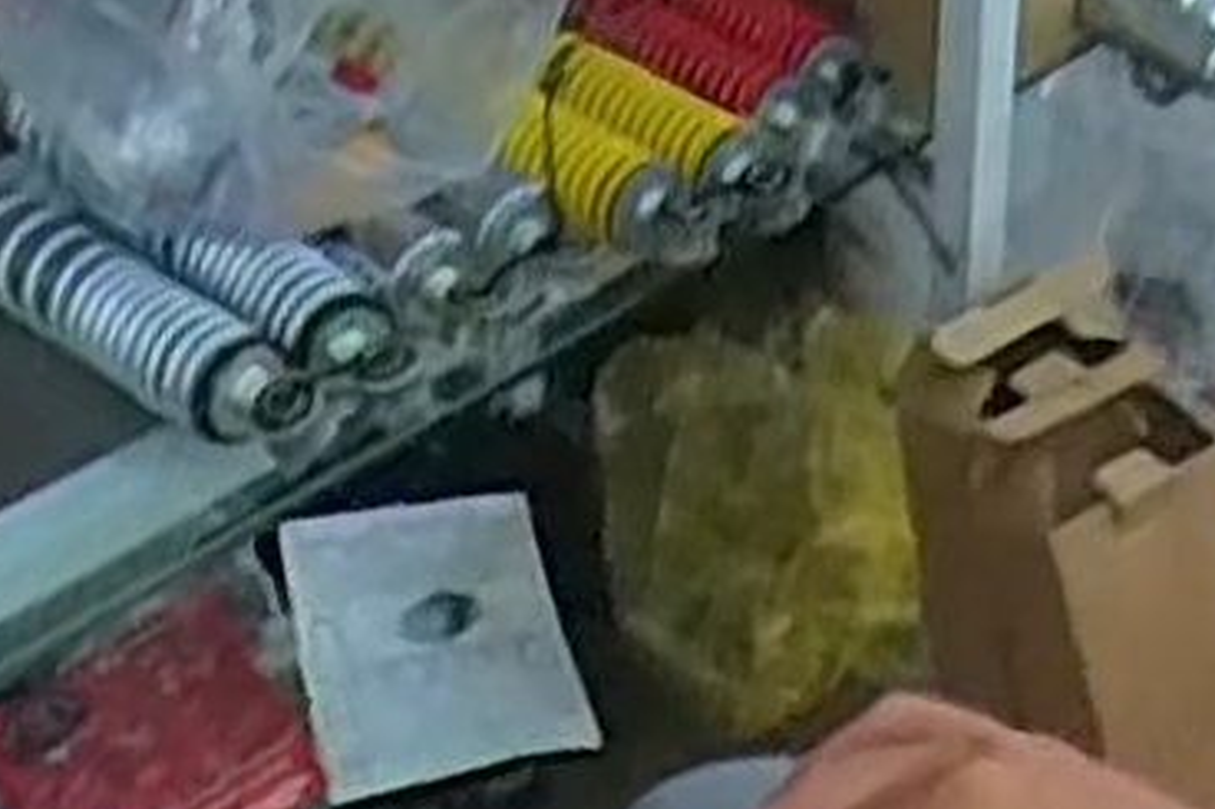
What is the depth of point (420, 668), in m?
1.143
